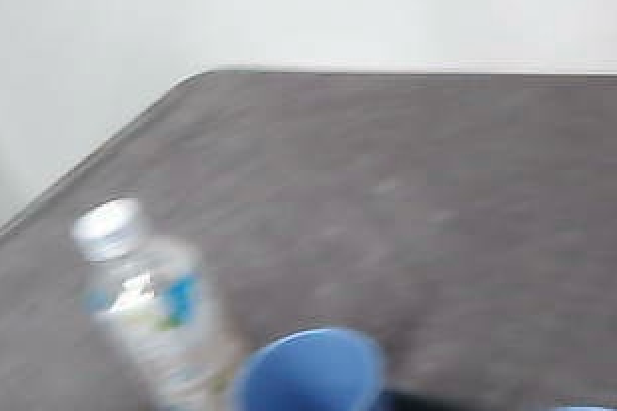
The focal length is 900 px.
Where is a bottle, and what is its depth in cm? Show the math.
Pixel: (153, 299)
Opposite edges: (136, 369), (221, 308)
Apparent span = √((221 − 136)² + (369 − 308)²) = 105 px
Real span ≈ 5.8 cm
Distance from the camera = focal length × real span ÷ apparent span = 900 × 5.8 ÷ 105 = 49.7 cm
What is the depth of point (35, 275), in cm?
87.4
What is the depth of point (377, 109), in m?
0.909
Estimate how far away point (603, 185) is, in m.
0.697
